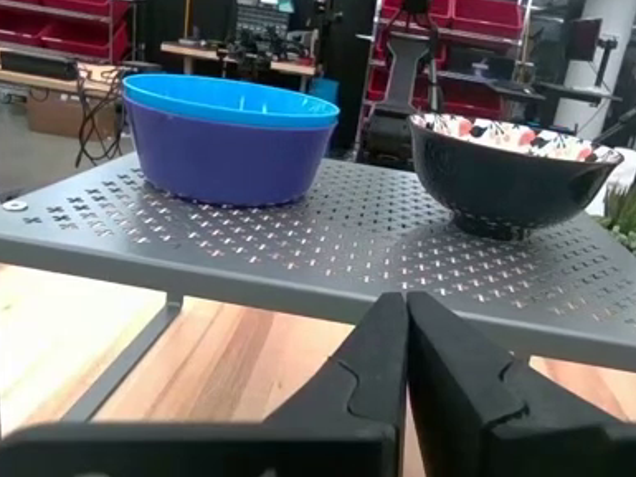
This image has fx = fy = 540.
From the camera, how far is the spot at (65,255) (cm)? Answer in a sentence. The z-distance from the camera to the spot at (65,255) is 22.0 cm.
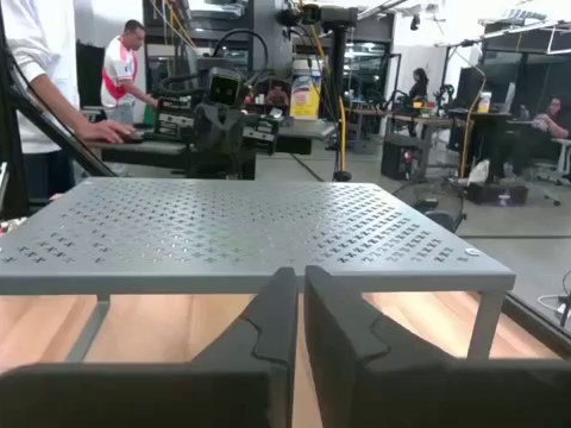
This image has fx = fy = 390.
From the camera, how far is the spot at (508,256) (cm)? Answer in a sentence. The z-distance from the camera to the spot at (508,256) is 304.0 cm.
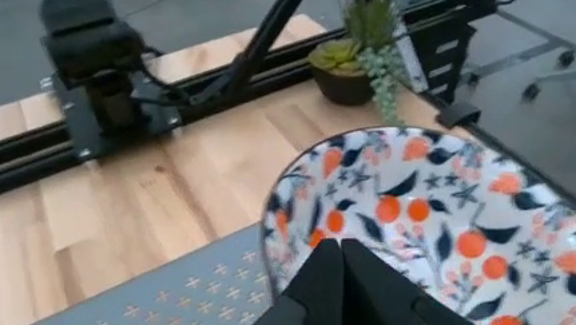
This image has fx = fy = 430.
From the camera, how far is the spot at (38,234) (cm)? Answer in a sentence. The z-distance from the camera to the spot at (38,234) is 44.5 cm.
